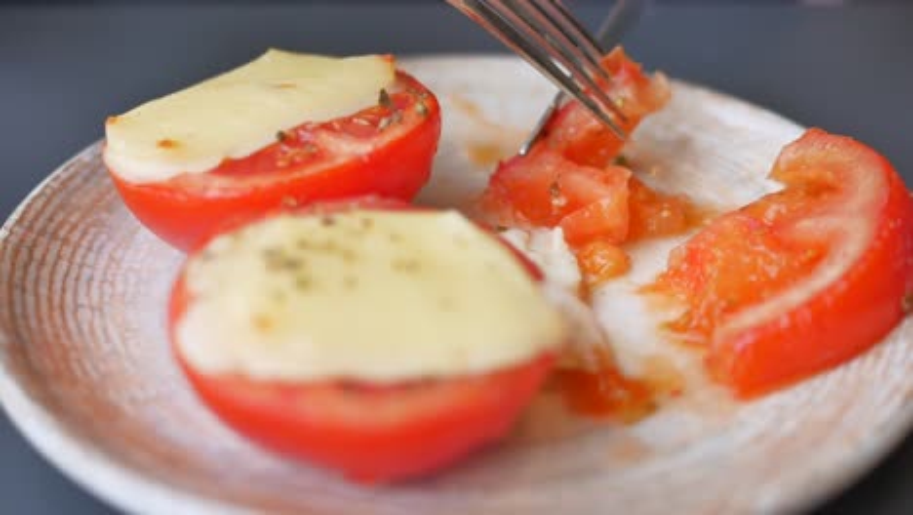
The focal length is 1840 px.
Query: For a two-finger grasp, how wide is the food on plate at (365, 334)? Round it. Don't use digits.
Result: seven centimetres
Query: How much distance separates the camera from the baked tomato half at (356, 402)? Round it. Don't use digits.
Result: thirty-two centimetres
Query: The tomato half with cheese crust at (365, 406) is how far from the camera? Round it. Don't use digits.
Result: thirty-two centimetres
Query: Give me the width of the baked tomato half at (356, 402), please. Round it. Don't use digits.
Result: six centimetres
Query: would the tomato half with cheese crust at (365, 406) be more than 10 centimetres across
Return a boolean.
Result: false
